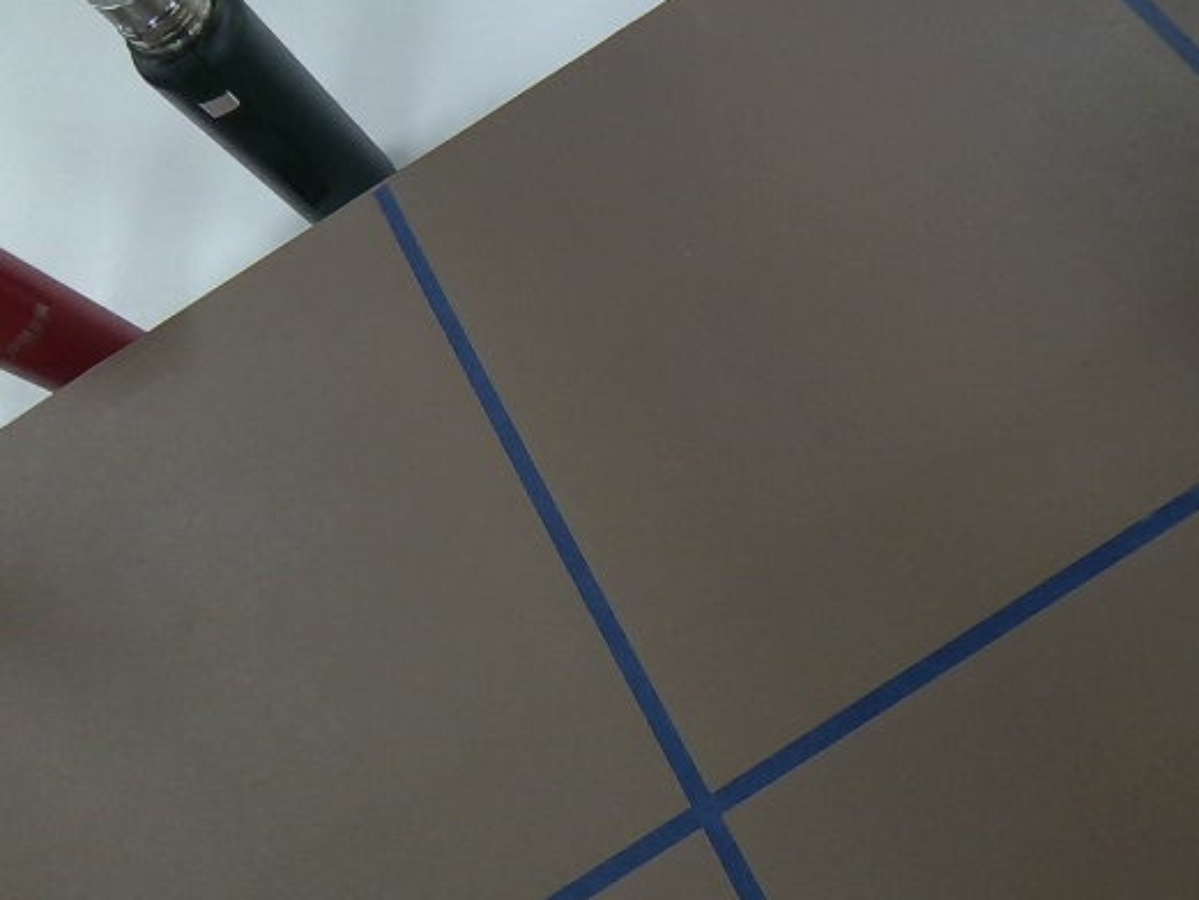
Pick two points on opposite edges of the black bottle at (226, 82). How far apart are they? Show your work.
Actual span ≈ 6.7 cm
Endpoints: (191, 118), (274, 35)
Apparent span = √((274 - 191)² + (118 - 35)²) = 117 px
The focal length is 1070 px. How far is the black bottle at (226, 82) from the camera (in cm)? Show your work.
Depth = focal length · actual span / apparent span = 1070 · 6.7 / 117 = 61.3 cm
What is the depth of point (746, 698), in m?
0.491
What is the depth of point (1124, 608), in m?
0.469
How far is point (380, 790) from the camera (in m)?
0.512
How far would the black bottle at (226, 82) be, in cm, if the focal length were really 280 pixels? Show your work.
Depth = focal length · actual span / apparent span = 280 · 6.7 / 117 = 16.0 cm
